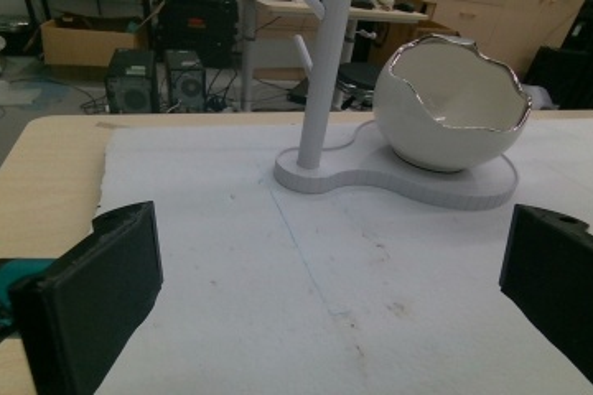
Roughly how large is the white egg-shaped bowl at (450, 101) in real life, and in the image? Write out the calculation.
Real span ≈ 12.6 cm
Edges: (385, 64), (506, 148)
Span in pixels = sqrt((506 - 385)^2 + (148 - 64)^2) = 147 px
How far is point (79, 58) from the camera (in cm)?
218.5
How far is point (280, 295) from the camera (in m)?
0.215
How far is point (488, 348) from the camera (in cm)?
20.1
